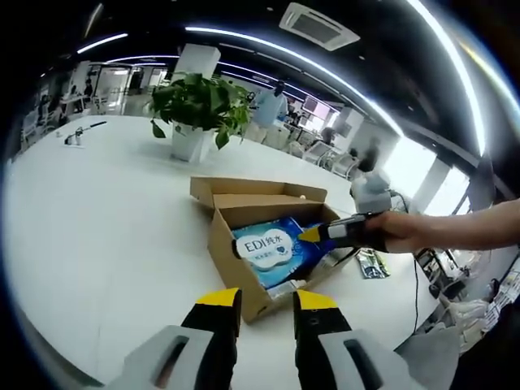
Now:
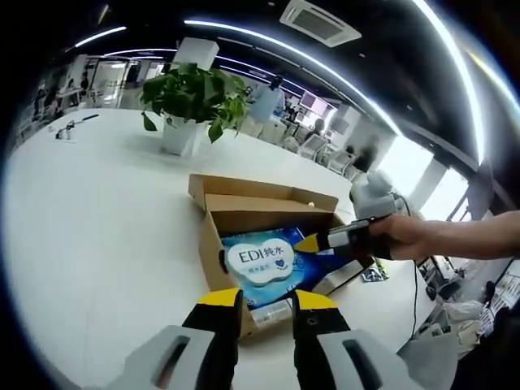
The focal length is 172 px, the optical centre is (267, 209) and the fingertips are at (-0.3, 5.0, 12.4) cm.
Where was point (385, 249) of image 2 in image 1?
[381, 242]
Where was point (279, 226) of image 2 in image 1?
[277, 217]
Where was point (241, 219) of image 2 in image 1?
[245, 214]
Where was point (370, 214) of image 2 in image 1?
[368, 210]
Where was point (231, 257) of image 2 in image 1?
[239, 248]
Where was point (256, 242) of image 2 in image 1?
[258, 233]
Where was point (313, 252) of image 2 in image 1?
[315, 241]
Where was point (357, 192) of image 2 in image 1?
[355, 189]
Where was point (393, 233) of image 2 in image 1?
[388, 227]
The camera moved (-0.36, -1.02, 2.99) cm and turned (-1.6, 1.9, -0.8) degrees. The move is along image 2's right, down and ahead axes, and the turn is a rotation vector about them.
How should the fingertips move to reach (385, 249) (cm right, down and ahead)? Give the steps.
Same point in image 1: (381, 242)
Lens distortion: too large to triangulate
Estimated depth ≈ 21.2 cm
Right of the camera ≈ 18.0 cm
Down from the camera ≈ 6.1 cm
From the fingertips = (right, down, depth) - fingertips = (18.0, 6.1, 21.2) - (-0.3, 5.0, 12.4) = (18.3, 1.1, 8.8) cm
Is that point where the fingertips would close? no
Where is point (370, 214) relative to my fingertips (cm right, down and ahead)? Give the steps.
Same point in image 1: (368, 210)
Lens distortion: too large to triangulate
Estimated depth ≈ 22.2 cm
Right of the camera ≈ 15.4 cm
Down from the camera ≈ 0.7 cm
From the fingertips = (right, down, depth) - fingertips = (15.4, 0.7, 22.2) - (-0.3, 5.0, 12.4) = (15.7, -4.3, 9.8) cm
Is that point where the fingertips would close? no
